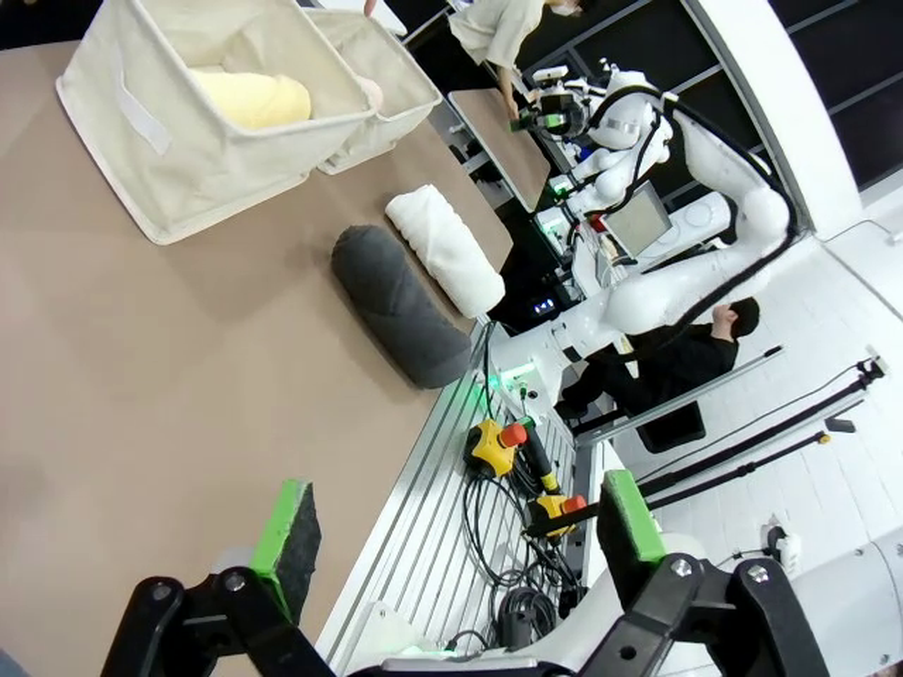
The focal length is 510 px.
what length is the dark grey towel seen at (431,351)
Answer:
210 millimetres
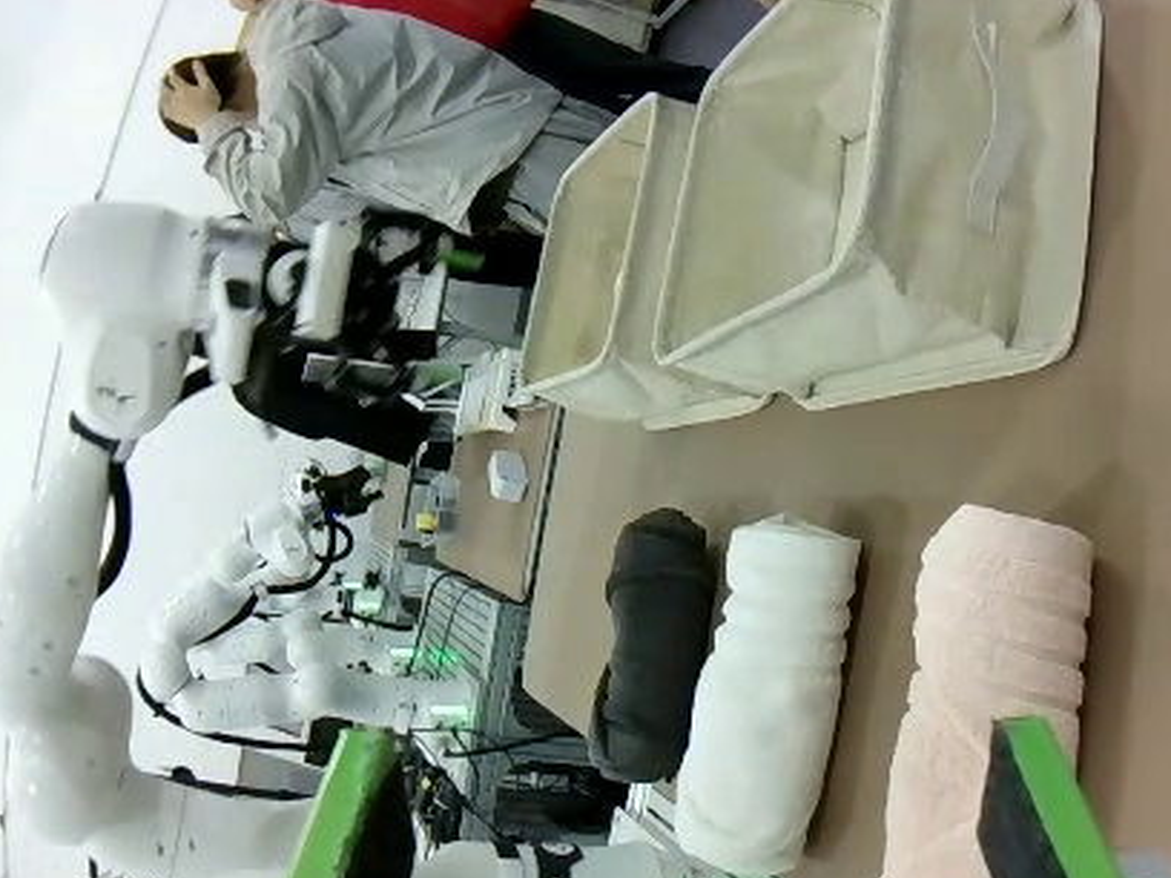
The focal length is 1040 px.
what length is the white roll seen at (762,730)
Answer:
208 millimetres
